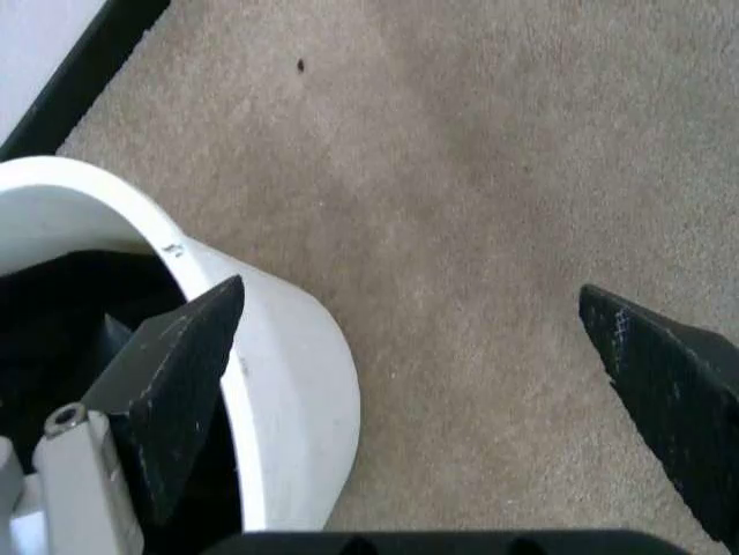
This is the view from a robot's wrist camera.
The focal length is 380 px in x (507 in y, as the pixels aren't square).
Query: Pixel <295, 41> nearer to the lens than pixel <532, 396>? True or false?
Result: False
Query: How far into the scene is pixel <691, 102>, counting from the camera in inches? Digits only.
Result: 13.6
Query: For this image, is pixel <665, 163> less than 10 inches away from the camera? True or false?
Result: False
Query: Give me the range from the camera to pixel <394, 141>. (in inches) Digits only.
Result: 16.4
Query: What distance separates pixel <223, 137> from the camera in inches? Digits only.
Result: 18.4
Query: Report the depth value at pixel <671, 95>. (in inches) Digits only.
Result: 13.8
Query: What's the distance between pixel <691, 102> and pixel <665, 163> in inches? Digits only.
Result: 1.8
